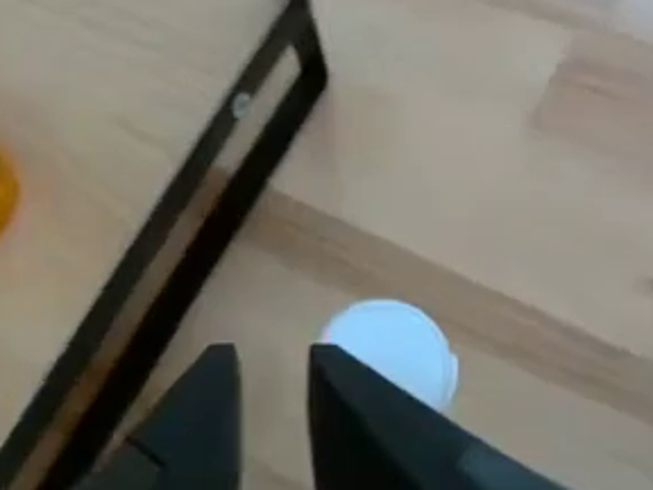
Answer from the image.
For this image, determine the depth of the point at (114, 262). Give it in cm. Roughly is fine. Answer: It's roughly 18 cm from the lens.
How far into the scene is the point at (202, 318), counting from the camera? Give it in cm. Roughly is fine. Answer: Somewhere near 22 cm.
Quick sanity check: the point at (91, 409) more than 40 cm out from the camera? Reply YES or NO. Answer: NO
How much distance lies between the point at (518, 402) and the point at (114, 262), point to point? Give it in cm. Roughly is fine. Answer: Roughly 11 cm.
